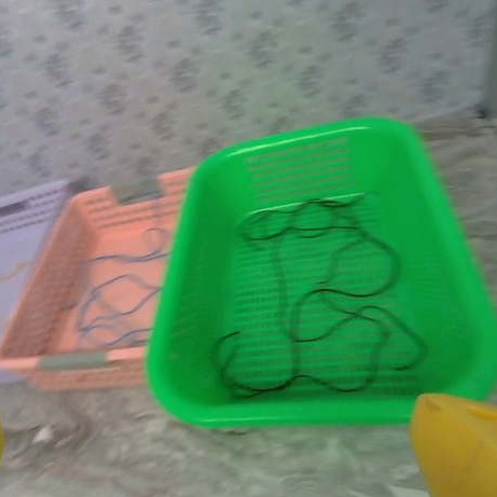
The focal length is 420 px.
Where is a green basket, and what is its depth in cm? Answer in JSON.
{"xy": [325, 299], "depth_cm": 45.4}
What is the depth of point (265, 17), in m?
0.559
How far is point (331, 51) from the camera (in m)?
0.588
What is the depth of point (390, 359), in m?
0.386
